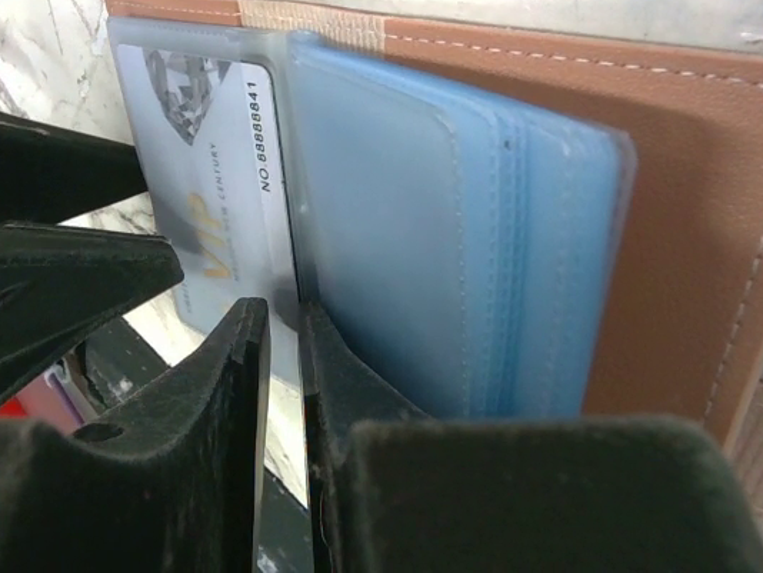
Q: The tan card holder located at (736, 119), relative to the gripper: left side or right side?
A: right
